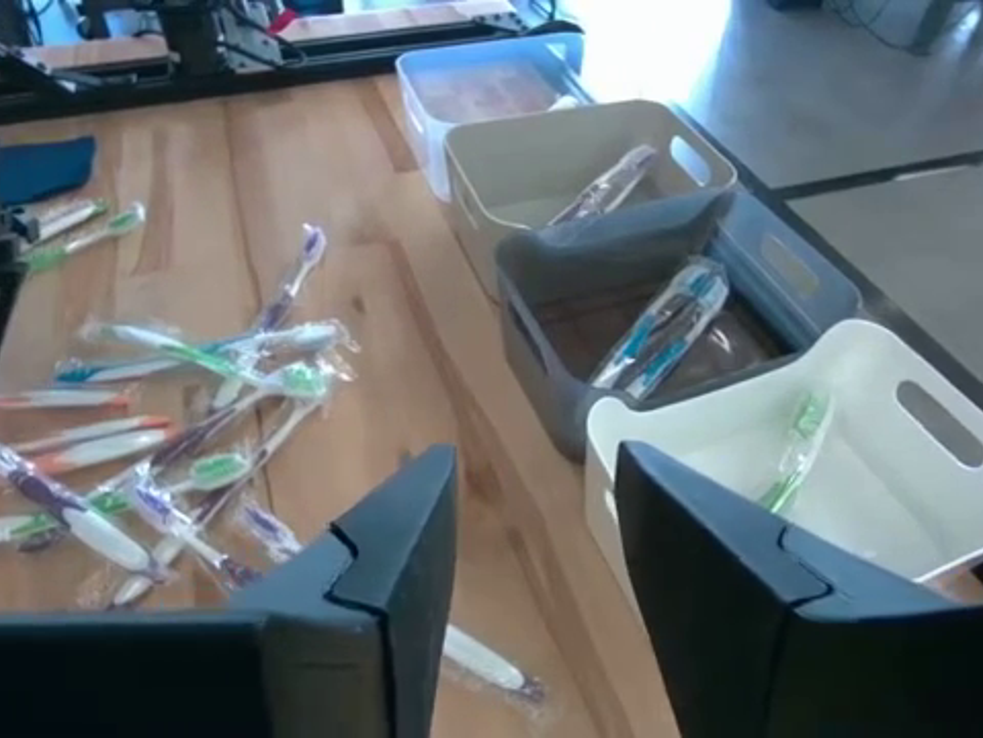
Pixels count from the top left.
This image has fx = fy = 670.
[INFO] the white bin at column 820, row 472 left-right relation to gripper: right
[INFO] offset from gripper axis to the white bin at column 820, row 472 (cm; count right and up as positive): (19.1, -14.8)
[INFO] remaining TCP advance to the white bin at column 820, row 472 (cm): 25.8
